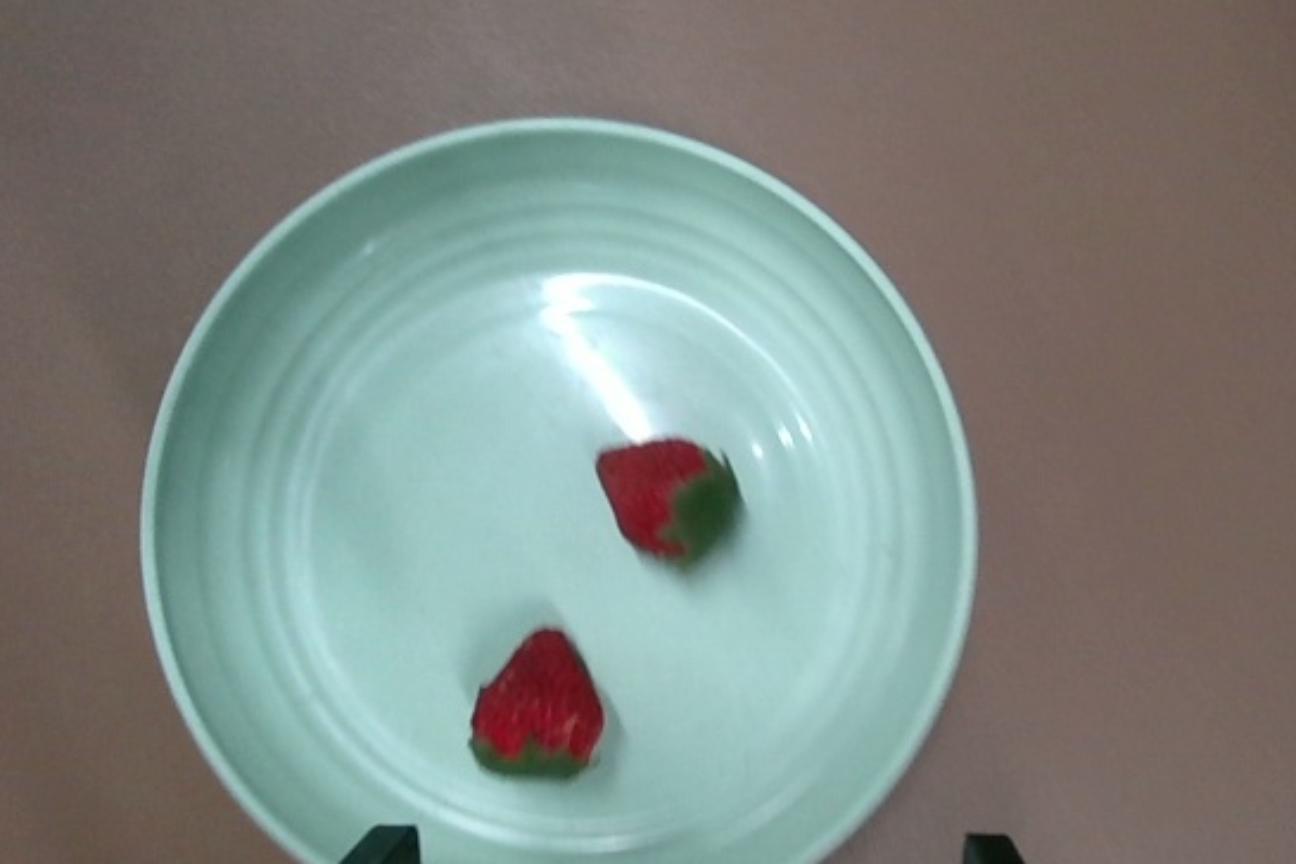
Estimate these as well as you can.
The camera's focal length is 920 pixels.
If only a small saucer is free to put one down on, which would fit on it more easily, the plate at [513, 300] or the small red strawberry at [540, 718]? The small red strawberry
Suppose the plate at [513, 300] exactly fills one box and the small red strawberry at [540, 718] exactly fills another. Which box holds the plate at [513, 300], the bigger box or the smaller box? The bigger box
